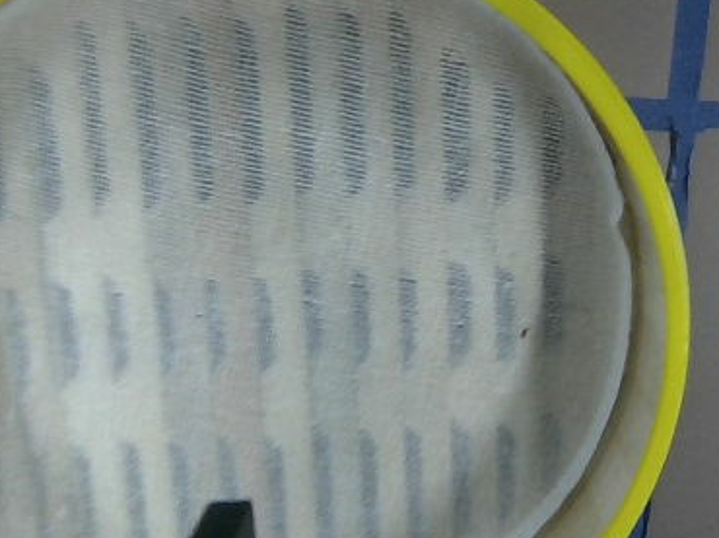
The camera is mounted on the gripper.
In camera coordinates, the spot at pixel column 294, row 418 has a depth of 27.3 centimetres.
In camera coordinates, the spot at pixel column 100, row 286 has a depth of 26.4 centimetres.
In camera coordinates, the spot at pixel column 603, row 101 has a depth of 20.3 centimetres.
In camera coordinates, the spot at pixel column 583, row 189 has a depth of 23.9 centimetres.
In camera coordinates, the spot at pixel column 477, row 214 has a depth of 25.2 centimetres.
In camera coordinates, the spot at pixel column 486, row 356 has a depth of 26.5 centimetres.
